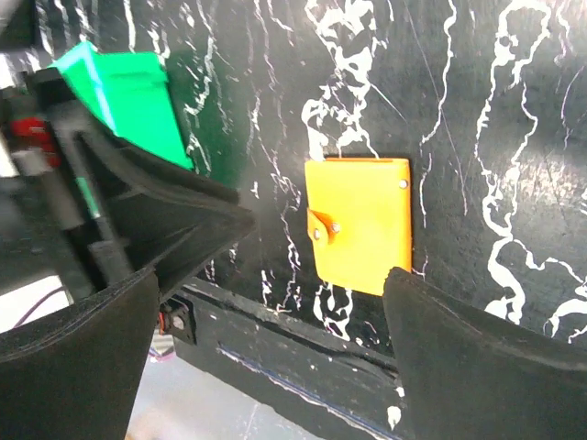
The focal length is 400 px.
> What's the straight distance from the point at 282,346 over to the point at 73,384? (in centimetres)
37.1 cm
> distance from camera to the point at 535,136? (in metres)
0.234 m
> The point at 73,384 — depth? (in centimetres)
8.3 cm
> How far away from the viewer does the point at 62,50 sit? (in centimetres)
49.7 cm
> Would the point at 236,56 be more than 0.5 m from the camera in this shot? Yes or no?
no
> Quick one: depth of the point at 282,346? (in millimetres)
437 mm
